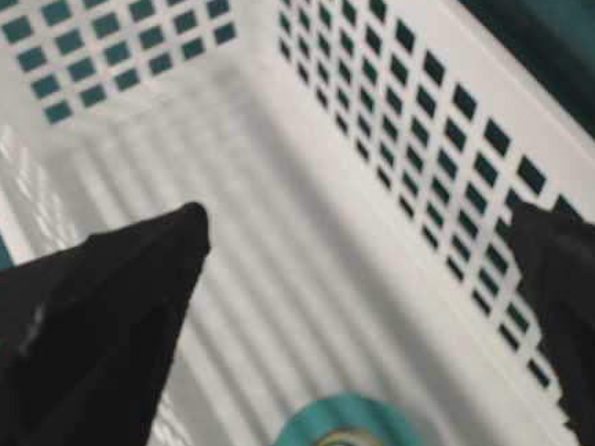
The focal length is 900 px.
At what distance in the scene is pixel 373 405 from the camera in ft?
0.999

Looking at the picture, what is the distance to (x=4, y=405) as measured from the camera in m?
0.085

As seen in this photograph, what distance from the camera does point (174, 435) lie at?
0.927ft

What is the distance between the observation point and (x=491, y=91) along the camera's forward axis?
249 millimetres

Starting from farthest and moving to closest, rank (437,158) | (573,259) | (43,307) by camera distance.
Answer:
1. (437,158)
2. (573,259)
3. (43,307)

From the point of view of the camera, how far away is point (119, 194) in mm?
373

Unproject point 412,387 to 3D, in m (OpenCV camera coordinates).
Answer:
(0.042, 0.059, 0.323)

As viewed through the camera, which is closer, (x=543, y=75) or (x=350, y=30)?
(x=350, y=30)

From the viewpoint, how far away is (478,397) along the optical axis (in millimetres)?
320

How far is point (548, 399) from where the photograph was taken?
0.300 m

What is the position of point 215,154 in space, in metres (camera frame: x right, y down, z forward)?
(-0.035, -0.029, 0.381)

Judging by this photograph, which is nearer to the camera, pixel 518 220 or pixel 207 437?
pixel 518 220

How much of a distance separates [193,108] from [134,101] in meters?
0.026

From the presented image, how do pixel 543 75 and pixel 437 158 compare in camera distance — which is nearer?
pixel 437 158

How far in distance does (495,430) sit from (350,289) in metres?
0.075

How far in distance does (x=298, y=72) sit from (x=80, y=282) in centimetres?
28.4

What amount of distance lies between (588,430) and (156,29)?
346mm

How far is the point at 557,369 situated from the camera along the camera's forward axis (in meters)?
0.133

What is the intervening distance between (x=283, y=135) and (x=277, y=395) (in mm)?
116

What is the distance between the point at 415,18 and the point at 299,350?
0.132 metres

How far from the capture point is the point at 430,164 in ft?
0.985

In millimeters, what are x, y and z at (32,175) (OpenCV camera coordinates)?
(-91, -16, 311)

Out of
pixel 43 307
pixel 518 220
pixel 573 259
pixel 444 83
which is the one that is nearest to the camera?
pixel 43 307
